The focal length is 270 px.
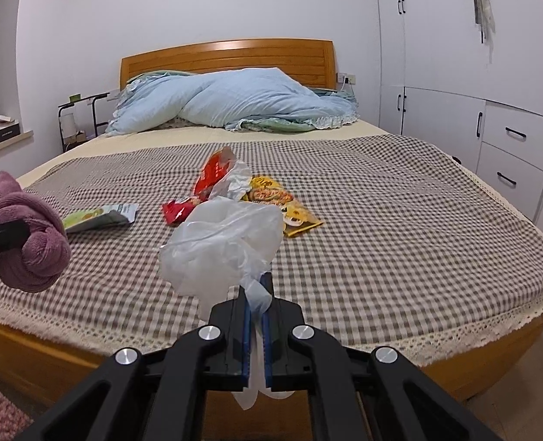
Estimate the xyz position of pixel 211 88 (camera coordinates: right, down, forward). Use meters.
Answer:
(-0.315, -0.711, 1.285)

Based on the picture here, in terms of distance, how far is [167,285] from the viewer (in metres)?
0.295

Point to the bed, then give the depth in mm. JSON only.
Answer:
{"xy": [409, 228], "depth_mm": 406}

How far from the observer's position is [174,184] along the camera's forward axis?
0.591 meters

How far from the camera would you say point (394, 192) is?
530mm

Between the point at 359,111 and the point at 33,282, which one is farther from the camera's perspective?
the point at 359,111

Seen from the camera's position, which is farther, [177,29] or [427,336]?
[177,29]

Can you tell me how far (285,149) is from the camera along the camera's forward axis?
2.779ft

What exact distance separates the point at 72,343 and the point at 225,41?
85.38 inches

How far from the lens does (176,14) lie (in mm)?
1617

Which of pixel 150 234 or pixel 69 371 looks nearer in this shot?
pixel 69 371

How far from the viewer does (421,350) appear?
0.220m

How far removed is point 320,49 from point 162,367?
225.2 cm

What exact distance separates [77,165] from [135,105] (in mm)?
844

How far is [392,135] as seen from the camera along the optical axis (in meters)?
0.789

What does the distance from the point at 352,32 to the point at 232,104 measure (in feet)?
4.764

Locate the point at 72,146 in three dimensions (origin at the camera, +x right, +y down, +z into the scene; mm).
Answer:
(-1613, -595, 1670)

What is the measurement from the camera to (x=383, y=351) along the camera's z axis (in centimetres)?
7.0

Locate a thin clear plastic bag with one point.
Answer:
(222, 246)
